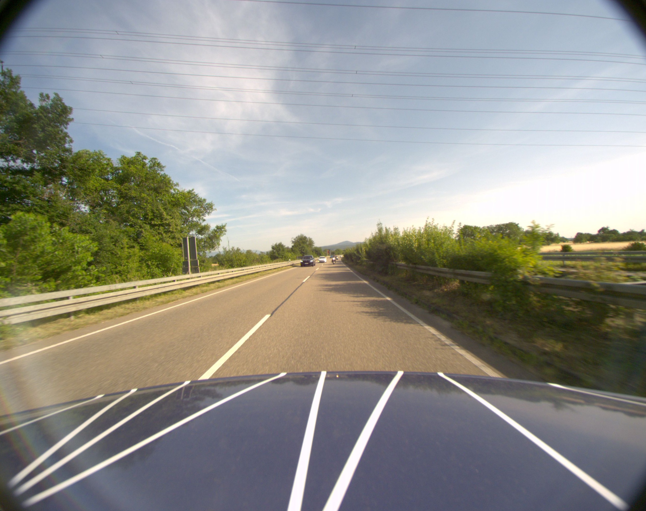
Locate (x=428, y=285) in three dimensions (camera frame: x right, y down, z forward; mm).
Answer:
(4090, 1064, 8885)

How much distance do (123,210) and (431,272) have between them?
108ft

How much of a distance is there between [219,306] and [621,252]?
19.4 meters

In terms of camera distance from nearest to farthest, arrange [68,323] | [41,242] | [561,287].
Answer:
1. [561,287]
2. [68,323]
3. [41,242]

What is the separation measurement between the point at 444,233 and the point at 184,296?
36.9ft

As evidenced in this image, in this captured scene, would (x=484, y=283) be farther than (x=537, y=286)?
Yes

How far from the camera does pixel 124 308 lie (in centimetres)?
759

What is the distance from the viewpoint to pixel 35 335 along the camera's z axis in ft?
17.3

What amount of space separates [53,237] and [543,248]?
1516 centimetres

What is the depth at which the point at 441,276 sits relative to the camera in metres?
7.62

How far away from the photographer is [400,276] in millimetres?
12300

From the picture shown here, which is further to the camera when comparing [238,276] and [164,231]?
[164,231]

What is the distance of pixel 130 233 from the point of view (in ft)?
77.7

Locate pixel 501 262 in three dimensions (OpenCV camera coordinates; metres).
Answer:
(3.68, 0.09, 4.71)

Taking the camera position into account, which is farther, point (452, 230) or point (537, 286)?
point (452, 230)

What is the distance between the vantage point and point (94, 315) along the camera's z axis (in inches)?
261

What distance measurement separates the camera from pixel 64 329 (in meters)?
5.59

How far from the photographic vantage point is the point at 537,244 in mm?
4801

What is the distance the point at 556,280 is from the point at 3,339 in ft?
35.5

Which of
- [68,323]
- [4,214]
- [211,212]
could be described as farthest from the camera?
[211,212]

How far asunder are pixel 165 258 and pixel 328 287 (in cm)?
1085

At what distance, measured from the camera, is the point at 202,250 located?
32363 millimetres

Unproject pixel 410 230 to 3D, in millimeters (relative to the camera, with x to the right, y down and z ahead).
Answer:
(4002, -1295, 10548)
